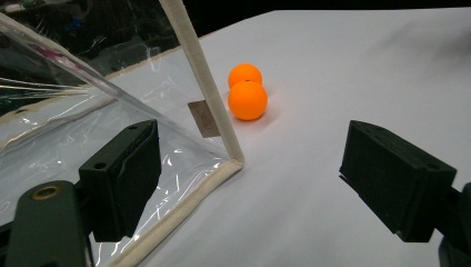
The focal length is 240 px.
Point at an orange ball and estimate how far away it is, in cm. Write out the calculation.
Pixel: (248, 98)
Edges: (228, 100), (267, 100)
Apparent size = 267 - 228 = 39 px
Actual size ≈ 3.9 cm
Distance from the camera = focal length × actual size / apparent size = 240 × 3.9 / 39 = 24.0 cm
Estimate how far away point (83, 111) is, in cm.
31.7
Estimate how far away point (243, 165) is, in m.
0.199
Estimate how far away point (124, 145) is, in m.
0.080
